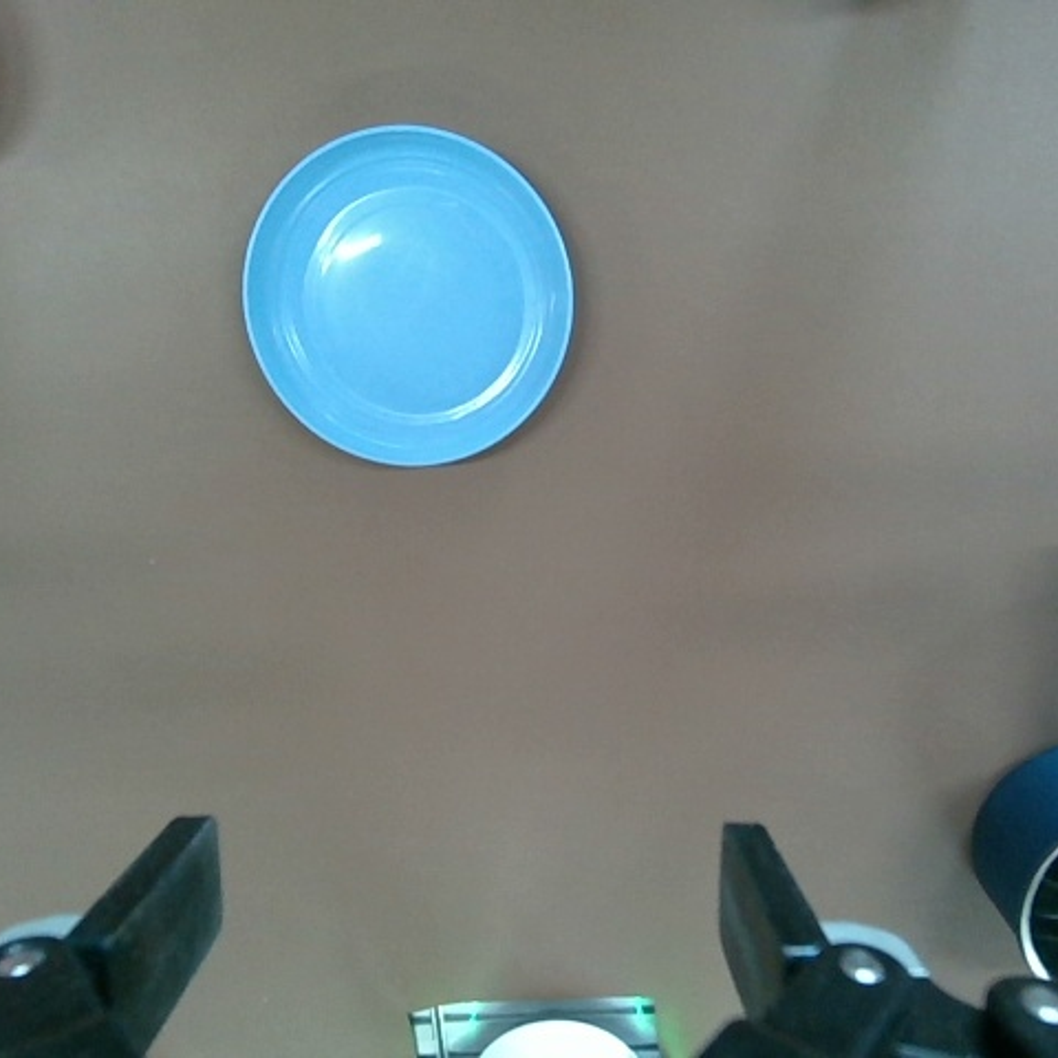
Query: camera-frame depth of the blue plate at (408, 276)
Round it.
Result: 52 cm.
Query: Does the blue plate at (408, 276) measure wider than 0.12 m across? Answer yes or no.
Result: Yes.
